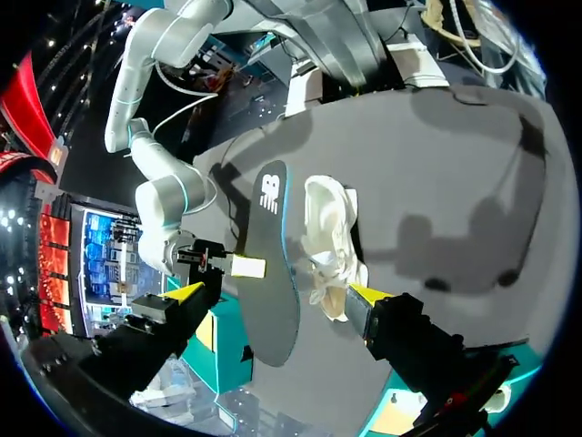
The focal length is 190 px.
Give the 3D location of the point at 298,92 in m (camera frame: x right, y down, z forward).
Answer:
(0.077, -0.679, 0.885)

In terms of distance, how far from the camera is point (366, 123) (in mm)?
408

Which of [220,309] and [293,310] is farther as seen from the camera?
[220,309]

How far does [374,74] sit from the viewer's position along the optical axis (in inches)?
23.18

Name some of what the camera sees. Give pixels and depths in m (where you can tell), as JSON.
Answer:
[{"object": "shoe", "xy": [329, 238]}, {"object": "insole", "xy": [274, 274], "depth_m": 0.208}]

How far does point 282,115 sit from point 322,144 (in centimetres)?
151.0

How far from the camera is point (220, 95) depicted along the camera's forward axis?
284.8 centimetres

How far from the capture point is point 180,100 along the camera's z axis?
204.9 cm

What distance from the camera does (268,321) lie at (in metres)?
0.197

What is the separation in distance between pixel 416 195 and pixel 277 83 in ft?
7.479

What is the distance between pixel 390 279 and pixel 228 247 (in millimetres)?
506

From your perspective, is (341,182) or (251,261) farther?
(341,182)

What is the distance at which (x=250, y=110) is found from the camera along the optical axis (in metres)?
2.110

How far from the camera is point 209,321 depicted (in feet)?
2.068

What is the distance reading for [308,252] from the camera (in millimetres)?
283

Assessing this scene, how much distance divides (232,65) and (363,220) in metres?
4.145

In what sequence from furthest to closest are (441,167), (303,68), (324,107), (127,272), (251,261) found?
(127,272) > (303,68) > (324,107) > (441,167) > (251,261)

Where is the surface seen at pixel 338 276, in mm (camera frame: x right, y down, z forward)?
(90, 97, 301)
